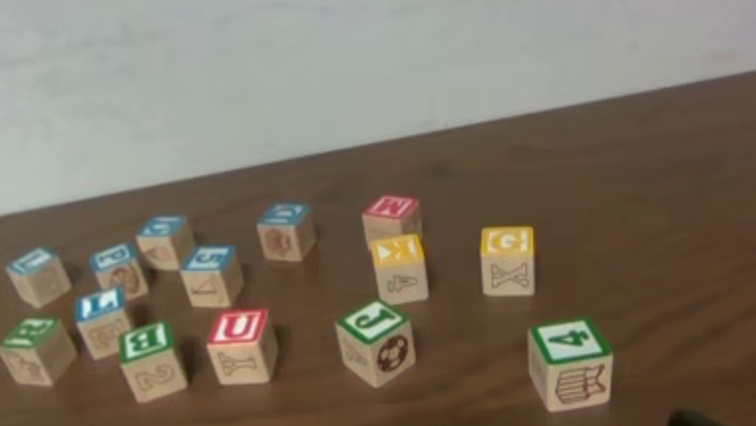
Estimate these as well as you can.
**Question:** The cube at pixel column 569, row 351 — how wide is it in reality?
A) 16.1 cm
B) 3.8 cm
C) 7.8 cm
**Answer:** B) 3.8 cm

